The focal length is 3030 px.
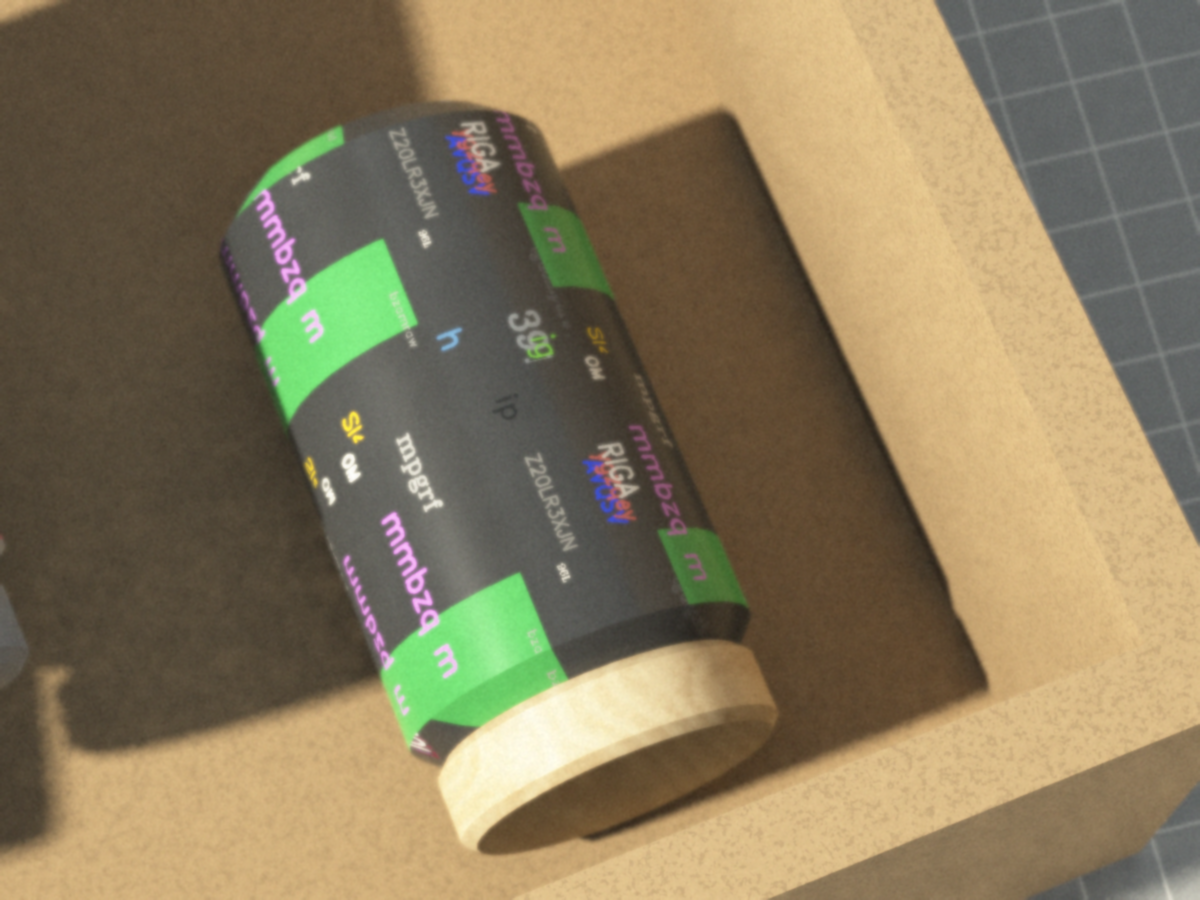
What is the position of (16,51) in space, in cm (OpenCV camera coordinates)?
(-11.6, -7.9, 60.1)

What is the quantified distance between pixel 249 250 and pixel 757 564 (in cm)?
11.2

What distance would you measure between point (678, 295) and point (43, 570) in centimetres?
13.1

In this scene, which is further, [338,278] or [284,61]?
[284,61]

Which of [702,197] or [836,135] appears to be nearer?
[836,135]

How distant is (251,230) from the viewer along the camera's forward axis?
532mm

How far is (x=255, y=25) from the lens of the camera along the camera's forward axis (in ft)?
1.975

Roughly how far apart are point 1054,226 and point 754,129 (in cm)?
6.4

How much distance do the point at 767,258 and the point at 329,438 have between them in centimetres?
10.8

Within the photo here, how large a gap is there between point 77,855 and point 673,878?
160 mm

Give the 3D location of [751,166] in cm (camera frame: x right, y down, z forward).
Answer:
(2.9, -5.5, 59.0)

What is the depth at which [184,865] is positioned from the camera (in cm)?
54.9

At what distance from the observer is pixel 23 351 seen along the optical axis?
58.1 cm

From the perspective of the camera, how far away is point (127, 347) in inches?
22.87

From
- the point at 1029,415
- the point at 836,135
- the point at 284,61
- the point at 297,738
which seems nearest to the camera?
the point at 1029,415

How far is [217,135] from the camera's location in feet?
1.951

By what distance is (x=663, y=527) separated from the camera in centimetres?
51.0

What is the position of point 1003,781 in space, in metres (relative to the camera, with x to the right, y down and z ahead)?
(0.058, 0.047, 0.434)

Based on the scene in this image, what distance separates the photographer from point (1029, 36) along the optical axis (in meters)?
0.603

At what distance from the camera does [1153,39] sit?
0.602 meters

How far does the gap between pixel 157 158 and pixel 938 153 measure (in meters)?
0.189

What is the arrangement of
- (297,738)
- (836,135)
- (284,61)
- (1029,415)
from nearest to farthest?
(1029,415) → (836,135) → (297,738) → (284,61)
